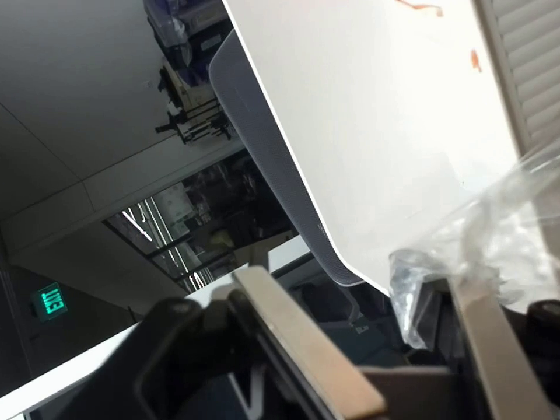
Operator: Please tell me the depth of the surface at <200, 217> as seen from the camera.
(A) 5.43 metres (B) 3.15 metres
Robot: (A)
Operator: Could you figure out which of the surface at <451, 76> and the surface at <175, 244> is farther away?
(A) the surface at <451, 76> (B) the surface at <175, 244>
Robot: (B)
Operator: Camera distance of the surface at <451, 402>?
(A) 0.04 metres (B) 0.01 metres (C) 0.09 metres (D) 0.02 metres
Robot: (C)
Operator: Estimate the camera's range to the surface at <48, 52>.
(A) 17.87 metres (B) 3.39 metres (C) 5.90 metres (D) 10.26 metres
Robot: (B)
